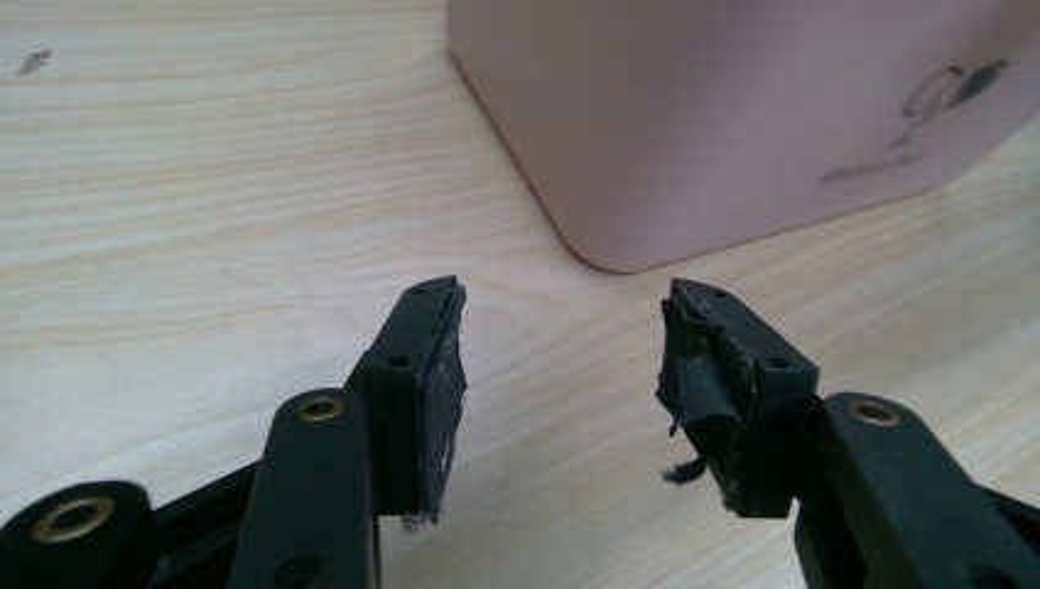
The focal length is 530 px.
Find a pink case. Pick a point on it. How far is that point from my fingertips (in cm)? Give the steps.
Where the fingertips would meet: at (568, 325), depth ≈ 11.2 cm
Pink case: at (710, 123), depth ≈ 12.6 cm
Ahead = object depth - fingertip depth = 12.6 - 11.2 = 1.4 cm
Right of the fingertips ≈ 3.5 cm
Down from the fingertips ≈ -4.7 cm
Straight-line distance = √(ahead² + right² + down²) = √(1.4² + 3.5² + (-4.7)²) = 6.0 cm
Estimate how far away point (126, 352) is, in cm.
13.1
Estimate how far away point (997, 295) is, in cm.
21.2
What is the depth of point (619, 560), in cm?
12.6
